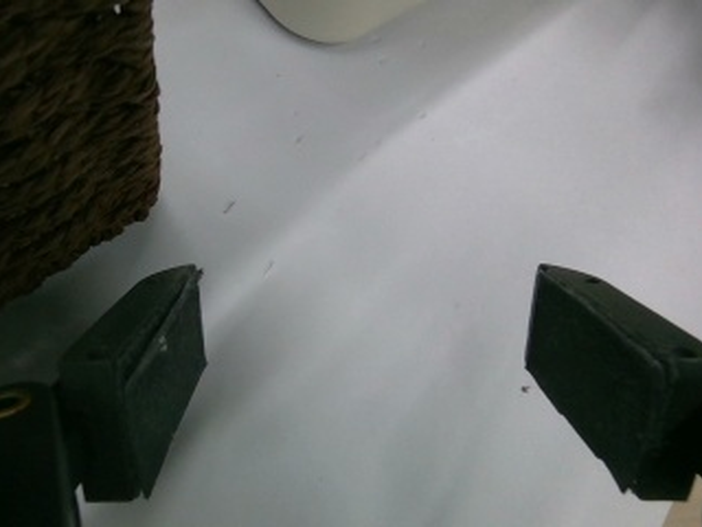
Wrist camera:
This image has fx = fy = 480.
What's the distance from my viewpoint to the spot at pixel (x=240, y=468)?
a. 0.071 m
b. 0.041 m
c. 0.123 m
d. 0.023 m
c. 0.123 m
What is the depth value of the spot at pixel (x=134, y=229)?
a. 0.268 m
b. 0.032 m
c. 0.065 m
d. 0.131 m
d. 0.131 m
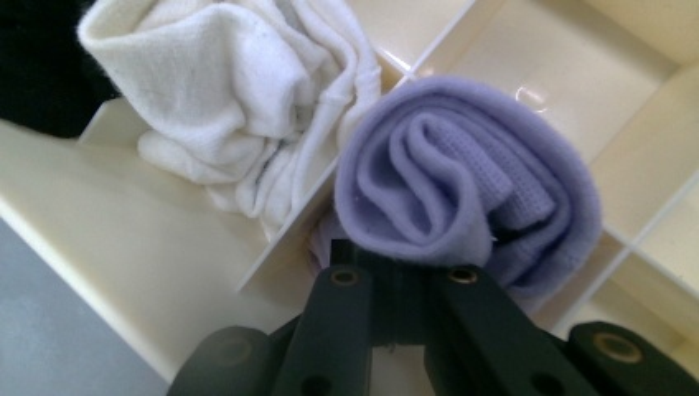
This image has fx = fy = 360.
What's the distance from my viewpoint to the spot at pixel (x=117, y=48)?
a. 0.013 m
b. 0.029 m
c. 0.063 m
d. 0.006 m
c. 0.063 m
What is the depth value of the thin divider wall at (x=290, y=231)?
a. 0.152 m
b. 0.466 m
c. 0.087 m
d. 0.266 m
c. 0.087 m
